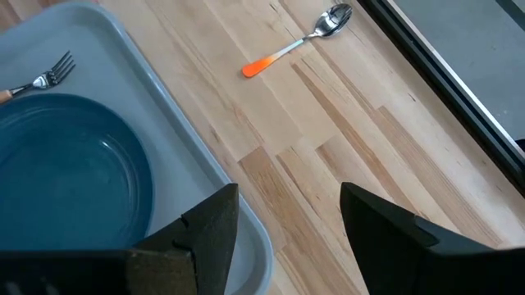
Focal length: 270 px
Input: I need to center on the spoon @ column 296, row 41. Shift left or right?
A: right
B: left
Output: A
Input: How much further along its pointing direction must the tool tip go to reach the level of the spoon @ column 296, row 41?
A: 31 cm
B: 60 cm
C: 118 cm
D: 16 cm
Output: A
